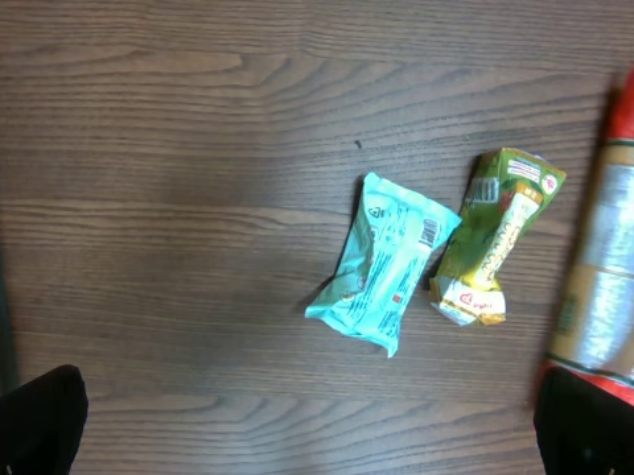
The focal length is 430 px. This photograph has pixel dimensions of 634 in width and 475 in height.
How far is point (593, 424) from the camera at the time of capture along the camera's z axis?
0.074 metres

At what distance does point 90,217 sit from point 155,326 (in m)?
0.105

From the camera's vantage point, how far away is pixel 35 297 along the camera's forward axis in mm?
349

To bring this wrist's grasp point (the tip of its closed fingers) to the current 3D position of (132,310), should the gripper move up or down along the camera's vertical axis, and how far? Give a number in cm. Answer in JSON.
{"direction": "down", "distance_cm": 2.7}

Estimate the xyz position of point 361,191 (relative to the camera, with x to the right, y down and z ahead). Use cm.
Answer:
(3.6, -3.8, 35.7)

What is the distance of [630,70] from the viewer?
14.23 inches

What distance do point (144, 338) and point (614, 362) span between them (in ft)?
1.275

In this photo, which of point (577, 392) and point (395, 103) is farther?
point (395, 103)

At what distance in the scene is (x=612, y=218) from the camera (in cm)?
33.6

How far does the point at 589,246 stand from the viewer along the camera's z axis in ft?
1.143

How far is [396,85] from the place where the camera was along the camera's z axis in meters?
0.352

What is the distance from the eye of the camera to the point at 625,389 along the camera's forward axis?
35.7 centimetres

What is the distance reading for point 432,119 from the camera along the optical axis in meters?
0.356

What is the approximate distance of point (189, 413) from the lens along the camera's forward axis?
0.363 meters

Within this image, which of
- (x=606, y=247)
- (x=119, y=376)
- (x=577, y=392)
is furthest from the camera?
(x=119, y=376)

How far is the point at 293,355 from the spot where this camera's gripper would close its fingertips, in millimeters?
277

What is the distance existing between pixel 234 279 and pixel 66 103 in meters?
0.197

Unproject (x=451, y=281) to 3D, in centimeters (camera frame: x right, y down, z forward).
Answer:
(10.1, 3.3, 32.7)

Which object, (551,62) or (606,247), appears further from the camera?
(551,62)

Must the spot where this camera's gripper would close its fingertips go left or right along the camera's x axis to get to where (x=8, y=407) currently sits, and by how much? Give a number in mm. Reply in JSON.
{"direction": "left", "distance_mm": 50}

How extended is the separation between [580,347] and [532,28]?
265 mm

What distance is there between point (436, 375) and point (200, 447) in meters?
0.214

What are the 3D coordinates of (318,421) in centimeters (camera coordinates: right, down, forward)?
(0.1, 15.9, 36.9)

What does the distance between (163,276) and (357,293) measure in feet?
0.528

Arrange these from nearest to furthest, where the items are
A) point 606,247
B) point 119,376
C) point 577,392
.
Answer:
point 577,392
point 606,247
point 119,376

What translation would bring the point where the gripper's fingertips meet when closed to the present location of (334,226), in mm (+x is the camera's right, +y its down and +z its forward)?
(18, -43, 262)
